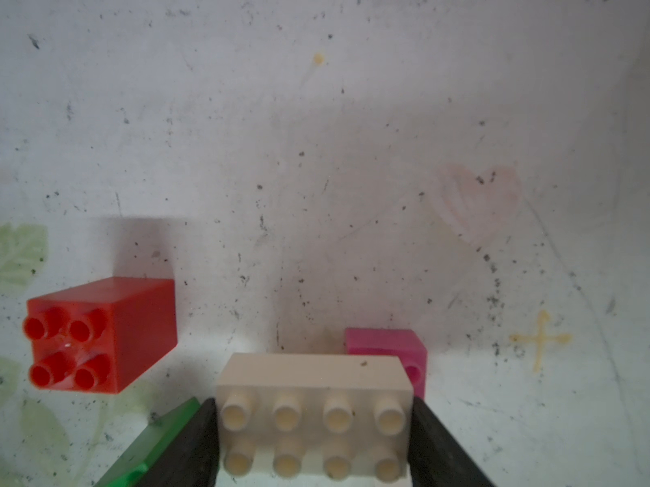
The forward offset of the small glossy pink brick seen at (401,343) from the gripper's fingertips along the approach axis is 1in.
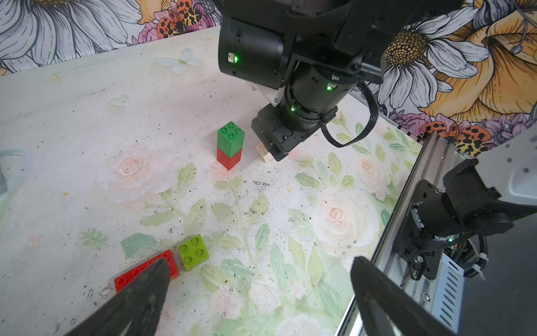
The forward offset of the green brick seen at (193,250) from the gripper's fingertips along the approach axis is 4in.
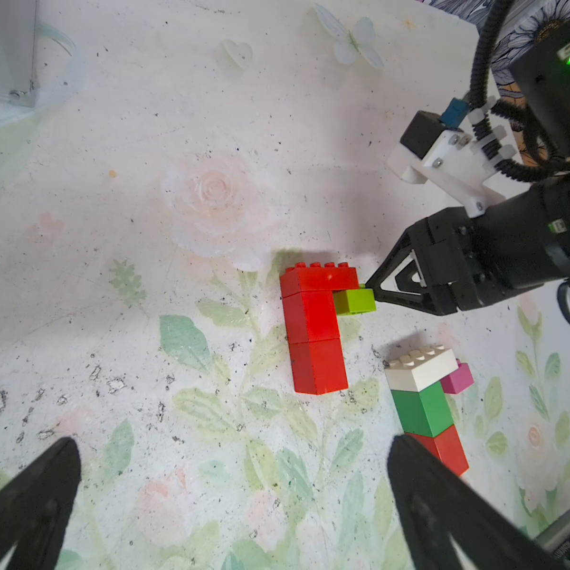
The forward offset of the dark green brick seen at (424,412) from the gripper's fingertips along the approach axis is 6in.
